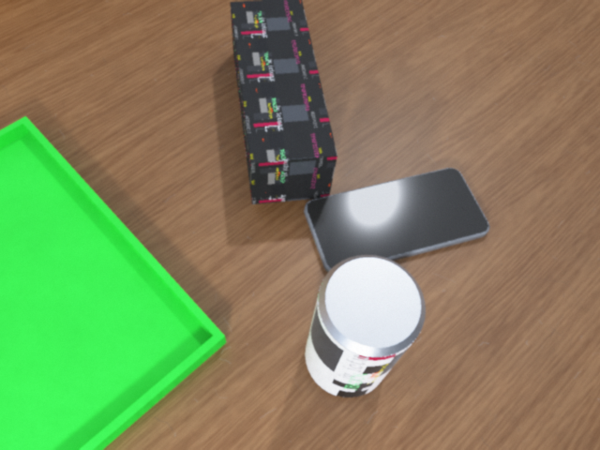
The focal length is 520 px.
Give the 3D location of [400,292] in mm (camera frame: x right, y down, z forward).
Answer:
(62, 41, 322)

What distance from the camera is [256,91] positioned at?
0.471 meters

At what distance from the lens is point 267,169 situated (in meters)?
0.443

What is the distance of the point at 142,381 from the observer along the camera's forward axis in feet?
1.316

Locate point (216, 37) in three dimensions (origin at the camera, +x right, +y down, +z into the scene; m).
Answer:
(-0.096, -0.214, 0.597)

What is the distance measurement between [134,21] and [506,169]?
17.45 inches

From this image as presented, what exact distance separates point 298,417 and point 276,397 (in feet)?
0.074

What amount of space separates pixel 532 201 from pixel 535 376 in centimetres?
17.2

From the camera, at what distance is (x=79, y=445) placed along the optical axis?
0.376 metres

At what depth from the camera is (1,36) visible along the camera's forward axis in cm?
57.8

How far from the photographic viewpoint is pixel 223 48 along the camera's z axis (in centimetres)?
58.9

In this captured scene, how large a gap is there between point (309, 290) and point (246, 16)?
279mm

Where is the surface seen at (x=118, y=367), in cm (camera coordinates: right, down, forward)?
(-14.1, 11.1, 40.5)

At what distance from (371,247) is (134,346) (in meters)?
0.216

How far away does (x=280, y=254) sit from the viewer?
465mm

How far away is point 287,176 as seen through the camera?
457mm

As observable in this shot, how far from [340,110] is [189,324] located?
27.4 centimetres

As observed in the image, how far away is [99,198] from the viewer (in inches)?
18.23
